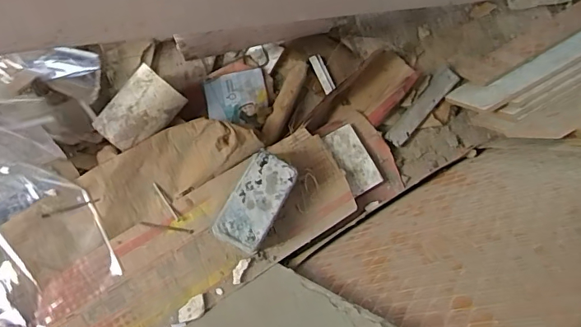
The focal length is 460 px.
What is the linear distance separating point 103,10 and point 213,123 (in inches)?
9.29

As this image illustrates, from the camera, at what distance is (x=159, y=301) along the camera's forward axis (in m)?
0.657

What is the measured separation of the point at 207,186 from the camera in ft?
2.301

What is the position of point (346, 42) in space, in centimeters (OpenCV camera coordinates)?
(10.0, -21.9, 83.8)

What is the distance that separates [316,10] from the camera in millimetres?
863

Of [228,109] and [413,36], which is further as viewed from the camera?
[413,36]

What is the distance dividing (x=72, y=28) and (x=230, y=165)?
0.286 metres

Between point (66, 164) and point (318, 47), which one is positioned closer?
point (66, 164)

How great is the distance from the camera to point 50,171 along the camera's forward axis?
673mm

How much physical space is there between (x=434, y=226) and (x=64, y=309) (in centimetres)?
51.6

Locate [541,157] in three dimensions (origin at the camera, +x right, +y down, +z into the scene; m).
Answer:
(0.340, -0.008, 0.631)

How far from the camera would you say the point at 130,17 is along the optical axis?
0.558 meters

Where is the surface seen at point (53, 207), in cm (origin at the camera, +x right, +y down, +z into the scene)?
(-34.4, 6.4, 66.0)

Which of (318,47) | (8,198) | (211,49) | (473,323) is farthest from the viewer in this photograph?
(318,47)

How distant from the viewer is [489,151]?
0.740 m

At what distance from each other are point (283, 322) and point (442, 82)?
519 millimetres

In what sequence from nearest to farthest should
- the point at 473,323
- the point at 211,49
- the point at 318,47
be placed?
1. the point at 473,323
2. the point at 211,49
3. the point at 318,47

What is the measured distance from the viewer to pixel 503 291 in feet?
1.324

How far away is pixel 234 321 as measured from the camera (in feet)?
2.014

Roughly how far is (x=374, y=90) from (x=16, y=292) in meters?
0.628

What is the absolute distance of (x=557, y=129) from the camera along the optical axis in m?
0.624

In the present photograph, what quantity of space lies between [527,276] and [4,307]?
654mm
